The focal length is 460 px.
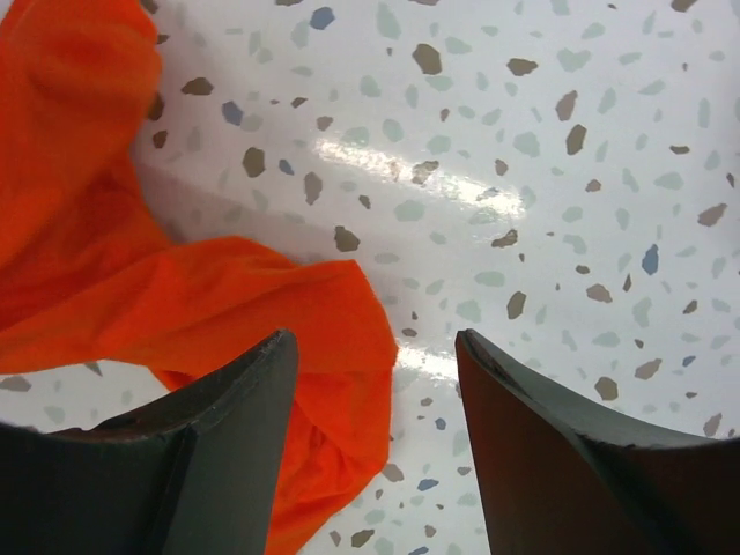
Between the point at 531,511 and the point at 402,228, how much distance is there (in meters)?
0.24

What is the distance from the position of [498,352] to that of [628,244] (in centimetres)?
25.4

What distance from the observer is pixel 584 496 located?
59mm

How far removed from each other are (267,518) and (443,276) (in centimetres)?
22.5

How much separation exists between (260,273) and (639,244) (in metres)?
0.26

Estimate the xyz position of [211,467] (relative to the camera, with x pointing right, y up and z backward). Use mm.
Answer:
(-28, -30, -75)

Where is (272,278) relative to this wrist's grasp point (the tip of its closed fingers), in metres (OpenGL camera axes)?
(-0.055, 0.021, -0.093)

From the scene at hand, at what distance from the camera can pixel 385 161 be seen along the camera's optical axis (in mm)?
300

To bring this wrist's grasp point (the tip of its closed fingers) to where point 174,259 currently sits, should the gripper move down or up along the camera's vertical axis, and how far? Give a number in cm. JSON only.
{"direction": "up", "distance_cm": 3.1}

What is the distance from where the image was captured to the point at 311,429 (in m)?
0.29

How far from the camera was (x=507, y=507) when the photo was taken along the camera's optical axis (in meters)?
0.09

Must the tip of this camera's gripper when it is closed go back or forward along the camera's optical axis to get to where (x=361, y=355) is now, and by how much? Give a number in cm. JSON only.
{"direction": "forward", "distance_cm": 12.2}

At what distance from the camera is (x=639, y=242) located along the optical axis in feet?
1.05

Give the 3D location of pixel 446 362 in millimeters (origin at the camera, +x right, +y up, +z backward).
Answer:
(48, -56, -326)

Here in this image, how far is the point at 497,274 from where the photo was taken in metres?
0.32

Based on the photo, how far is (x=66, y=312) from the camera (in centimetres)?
22.0

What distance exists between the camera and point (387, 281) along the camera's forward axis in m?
0.31

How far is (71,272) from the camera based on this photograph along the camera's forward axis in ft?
0.80

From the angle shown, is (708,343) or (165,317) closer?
(165,317)

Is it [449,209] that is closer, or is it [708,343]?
[449,209]

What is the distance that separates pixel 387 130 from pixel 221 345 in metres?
0.17

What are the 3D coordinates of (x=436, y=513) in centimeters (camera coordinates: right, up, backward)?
(4.4, -17.5, -34.6)

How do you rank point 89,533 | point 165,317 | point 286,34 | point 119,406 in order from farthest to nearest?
point 119,406 > point 286,34 > point 165,317 > point 89,533

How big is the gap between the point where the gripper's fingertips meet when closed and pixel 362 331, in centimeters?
12.0

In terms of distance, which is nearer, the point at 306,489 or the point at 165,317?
the point at 165,317

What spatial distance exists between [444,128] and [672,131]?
0.16 metres

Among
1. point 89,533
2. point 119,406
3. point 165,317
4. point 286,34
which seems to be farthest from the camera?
point 119,406
